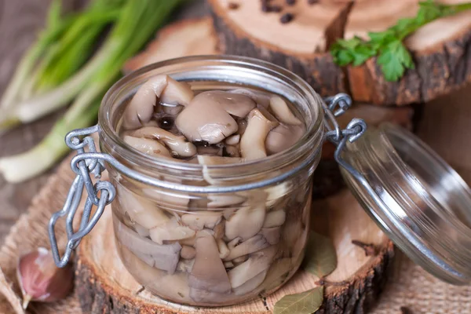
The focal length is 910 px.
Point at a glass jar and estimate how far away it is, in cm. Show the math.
Location: (209, 217)
Endpoints: (193, 304), (240, 59)
Size in the image = √((240 − 193)² + (304 − 59)²) = 249 px
Actual size ≈ 10.0 cm
Distance = focal length × actual size / size in the image = 910 × 10.0 / 249 = 36.5 cm
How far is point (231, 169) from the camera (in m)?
0.341
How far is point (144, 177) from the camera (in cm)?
35.2
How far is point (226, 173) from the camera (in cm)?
34.2
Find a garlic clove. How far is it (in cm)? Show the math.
Location: (42, 277)
Endpoints: (18, 262), (68, 293)
Size in the image = √((68 − 18)² + (293 − 262)²) = 59 px
Actual size ≈ 2.8 cm
Distance = focal length × actual size / size in the image = 910 × 2.8 / 59 = 43.2 cm
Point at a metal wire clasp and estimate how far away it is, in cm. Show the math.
Location: (75, 193)
Endpoints: (64, 265), (96, 125)
Size in the image = √((96 − 64)² + (265 − 125)²) = 144 px
Actual size ≈ 5.8 cm
Distance = focal length × actual size / size in the image = 910 × 5.8 / 144 = 36.7 cm
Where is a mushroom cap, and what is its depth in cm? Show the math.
Location: (213, 115)
Endpoints: (178, 129), (252, 100)
Size in the image = √((252 − 178)² + (129 − 100)²) = 79 px
Actual size ≈ 3.2 cm
Distance = focal length × actual size / size in the image = 910 × 3.2 / 79 = 36.9 cm
